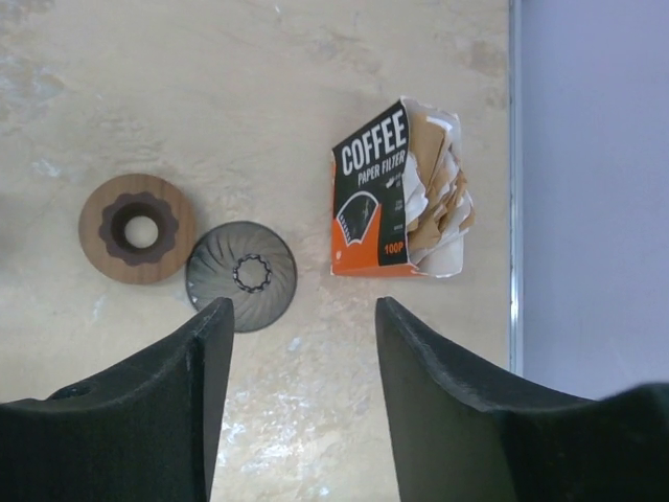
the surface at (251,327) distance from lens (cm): 43.8
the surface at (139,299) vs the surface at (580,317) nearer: surface at (139,299)
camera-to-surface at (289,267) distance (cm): 45.5
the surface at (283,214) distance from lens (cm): 46.3
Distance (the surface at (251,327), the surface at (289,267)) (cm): 7.0
